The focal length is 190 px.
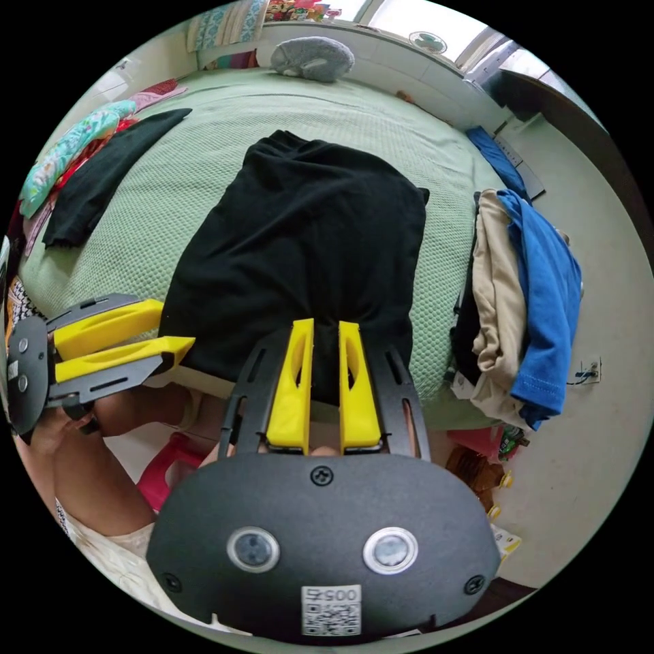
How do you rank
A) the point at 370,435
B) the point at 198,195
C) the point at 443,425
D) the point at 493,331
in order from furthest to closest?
the point at 443,425 → the point at 198,195 → the point at 493,331 → the point at 370,435

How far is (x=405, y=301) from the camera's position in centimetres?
18.0

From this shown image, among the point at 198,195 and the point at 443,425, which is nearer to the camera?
the point at 198,195

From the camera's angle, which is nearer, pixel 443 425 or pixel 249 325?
pixel 249 325

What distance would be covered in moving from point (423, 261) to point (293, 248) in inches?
6.47

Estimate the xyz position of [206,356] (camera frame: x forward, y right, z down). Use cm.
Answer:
(14.7, -10.7, 2.3)

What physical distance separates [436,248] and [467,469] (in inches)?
39.22

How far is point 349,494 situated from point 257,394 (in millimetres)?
52

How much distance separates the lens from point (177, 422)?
1.315 ft

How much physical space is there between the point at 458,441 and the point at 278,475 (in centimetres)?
99.7

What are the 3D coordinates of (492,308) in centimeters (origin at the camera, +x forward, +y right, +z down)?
(14.4, 16.1, -2.2)

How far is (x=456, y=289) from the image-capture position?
0.751 ft

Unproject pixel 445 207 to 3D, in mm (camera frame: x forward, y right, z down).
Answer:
(257, 208, -217)

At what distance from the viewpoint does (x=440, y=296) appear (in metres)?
0.214

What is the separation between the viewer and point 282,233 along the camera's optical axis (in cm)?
16.5

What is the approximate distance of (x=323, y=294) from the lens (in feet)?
0.556

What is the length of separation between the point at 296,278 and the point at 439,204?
0.969 feet

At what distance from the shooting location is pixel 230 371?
15.1cm

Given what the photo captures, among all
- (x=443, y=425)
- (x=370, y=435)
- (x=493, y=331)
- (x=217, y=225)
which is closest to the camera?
(x=370, y=435)

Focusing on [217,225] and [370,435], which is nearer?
[370,435]

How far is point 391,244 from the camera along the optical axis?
18.2 cm

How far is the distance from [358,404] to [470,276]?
0.783 ft

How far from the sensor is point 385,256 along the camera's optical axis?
180 millimetres
